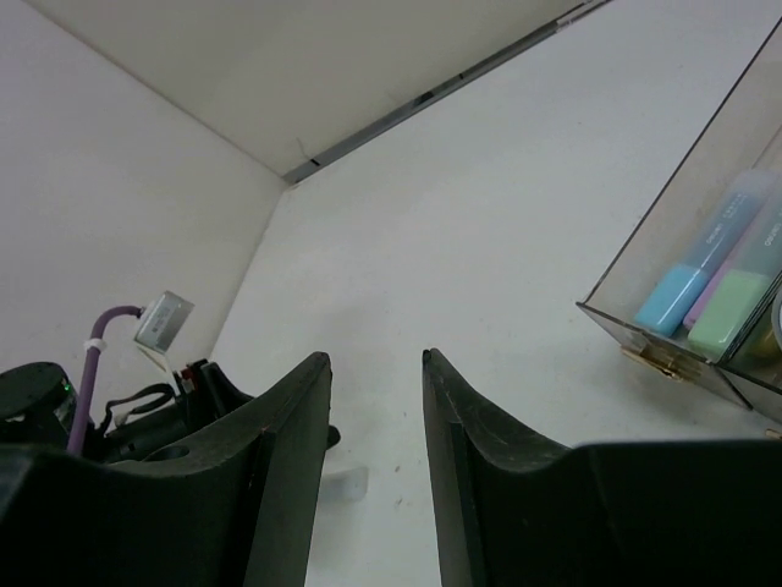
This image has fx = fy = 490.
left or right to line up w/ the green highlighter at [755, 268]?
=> right
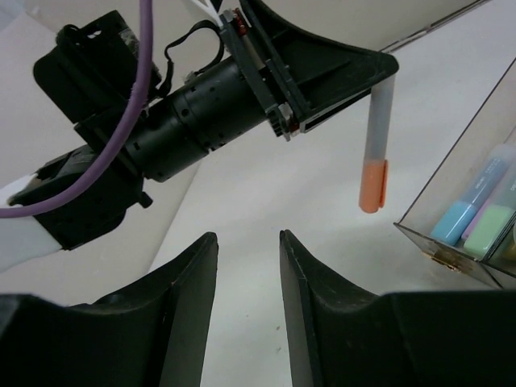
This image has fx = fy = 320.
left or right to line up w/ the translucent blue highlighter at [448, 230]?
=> right
